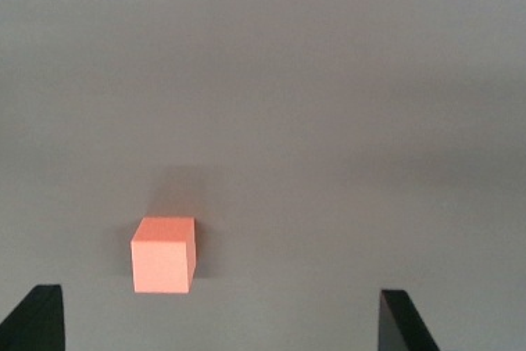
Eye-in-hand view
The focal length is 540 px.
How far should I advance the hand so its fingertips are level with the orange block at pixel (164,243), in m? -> 0.401
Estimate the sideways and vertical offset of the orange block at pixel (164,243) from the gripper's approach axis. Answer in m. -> left by 0.090 and down by 0.138
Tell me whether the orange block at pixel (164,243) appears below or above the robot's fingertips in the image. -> above
